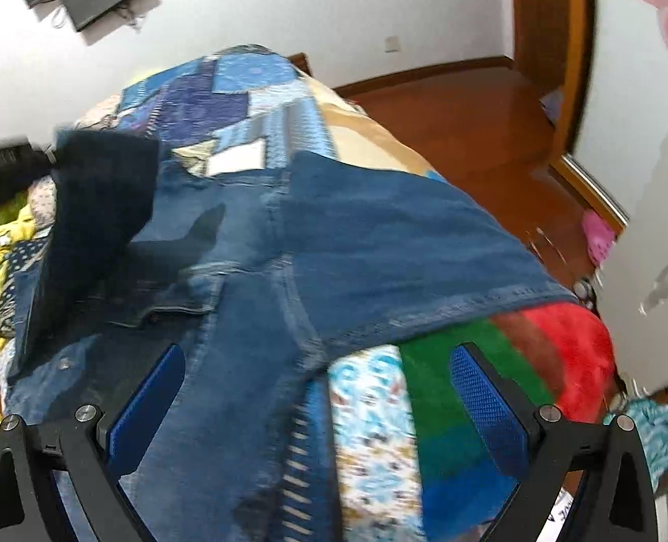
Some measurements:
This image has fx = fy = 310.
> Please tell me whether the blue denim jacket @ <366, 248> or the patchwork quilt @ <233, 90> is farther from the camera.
the patchwork quilt
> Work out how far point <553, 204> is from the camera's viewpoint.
about 36.4 in
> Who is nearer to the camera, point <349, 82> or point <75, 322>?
point <75, 322>
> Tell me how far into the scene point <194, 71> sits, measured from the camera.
about 23.3 in
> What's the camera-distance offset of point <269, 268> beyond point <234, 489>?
about 4.8 in
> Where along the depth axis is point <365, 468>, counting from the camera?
about 5.9 in
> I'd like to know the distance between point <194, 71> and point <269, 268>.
about 25.6 in
